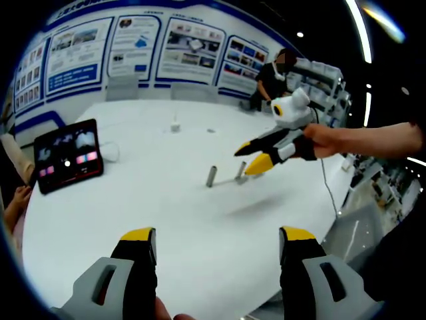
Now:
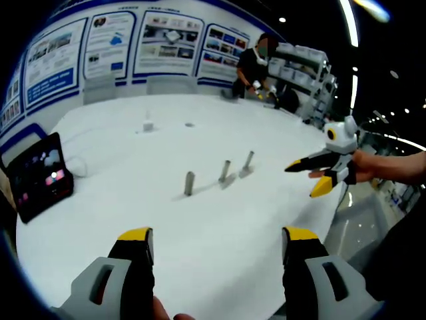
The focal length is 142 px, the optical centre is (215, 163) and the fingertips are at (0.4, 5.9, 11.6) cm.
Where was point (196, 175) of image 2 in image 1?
[218, 170]
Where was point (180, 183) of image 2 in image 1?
[202, 176]
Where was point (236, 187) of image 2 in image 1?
[251, 185]
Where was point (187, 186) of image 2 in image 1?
[209, 179]
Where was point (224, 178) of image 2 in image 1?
[240, 177]
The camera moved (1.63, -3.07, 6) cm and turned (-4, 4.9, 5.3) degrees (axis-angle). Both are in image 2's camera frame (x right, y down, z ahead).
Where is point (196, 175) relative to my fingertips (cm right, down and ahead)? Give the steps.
Match in image 1: (218, 170)
Lens distortion: too large to triangulate
Estimated depth ~ 33.4 cm
Right of the camera = (x - centre x) * depth / focal length = (196 - 215) * 33.4 / 142 = -4.5 cm
Down from the camera = (y - centre y) * depth / focal length = (175 - 163) * 33.4 / 142 = 2.8 cm
From the fingertips = (right, down, depth) - fingertips = (-4.5, 2.8, 33.4) - (0.4, 5.9, 11.6) = (-4.9, -3.1, 21.8) cm
Between the fingers? no
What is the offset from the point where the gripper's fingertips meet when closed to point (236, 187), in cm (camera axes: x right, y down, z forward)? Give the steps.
Match in image 1: (251, 185)
Lens distortion: small
Corrected for the turn = (251, 185) rotated by (4, -4.9, -5.3) degrees = (239, 172)
Parallax in y = 172 - 187 = -15 px
Pixels from centre = 172 - 163 = 9 px
Depth = (focal length * move down - pixels from centre * move ahead) / parallax = (142 * (-3.07) - 9 * 6) / (-15) = (-435.94 - 54) / (-15) = -489.94 / (-15) = 32.7 cm
Right of the camera ~ 4.9 cm
Down from the camera ~ 5.7 cm
From the fingertips = (right, down, depth) - fingertips = (4.9, 5.7, 32.7) - (0.4, 5.9, 11.6) = (4.5, -0.2, 21.1) cm
Between the fingers? no
